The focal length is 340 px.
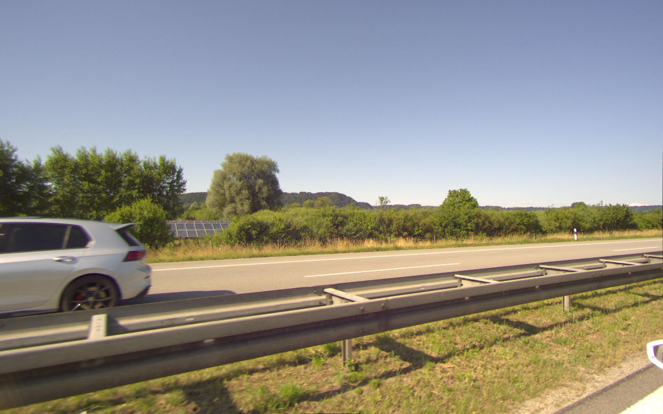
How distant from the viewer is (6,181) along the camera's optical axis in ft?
194

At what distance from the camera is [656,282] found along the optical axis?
7.33m

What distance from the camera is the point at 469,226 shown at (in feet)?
122

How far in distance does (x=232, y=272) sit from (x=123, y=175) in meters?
65.0

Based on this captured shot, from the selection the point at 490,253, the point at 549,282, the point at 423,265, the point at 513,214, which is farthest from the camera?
the point at 513,214

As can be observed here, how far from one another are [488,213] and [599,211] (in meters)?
28.9

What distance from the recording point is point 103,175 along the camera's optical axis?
197 ft

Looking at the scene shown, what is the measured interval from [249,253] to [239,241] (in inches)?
10.8

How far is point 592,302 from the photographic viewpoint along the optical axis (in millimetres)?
5777

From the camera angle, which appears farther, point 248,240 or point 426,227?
point 426,227

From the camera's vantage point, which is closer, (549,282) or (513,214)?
(549,282)

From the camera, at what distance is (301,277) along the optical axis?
8.52m

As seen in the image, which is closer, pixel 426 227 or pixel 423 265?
pixel 423 265

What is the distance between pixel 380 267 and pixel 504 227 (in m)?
35.4

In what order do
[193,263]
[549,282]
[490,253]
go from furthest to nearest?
[490,253] > [193,263] > [549,282]

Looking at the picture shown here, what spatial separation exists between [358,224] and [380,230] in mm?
3027

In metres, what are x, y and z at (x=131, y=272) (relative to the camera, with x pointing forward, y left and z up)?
(4.99, 2.98, -0.89)

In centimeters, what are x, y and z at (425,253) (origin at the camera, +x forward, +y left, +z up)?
(1499, -405, -186)

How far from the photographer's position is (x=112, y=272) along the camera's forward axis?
4.85 meters

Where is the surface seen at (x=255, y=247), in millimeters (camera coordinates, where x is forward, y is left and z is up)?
(5988, 1388, -639)

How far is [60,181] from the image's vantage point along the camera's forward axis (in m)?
58.2

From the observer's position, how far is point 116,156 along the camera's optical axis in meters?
62.4

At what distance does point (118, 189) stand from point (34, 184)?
46.7ft
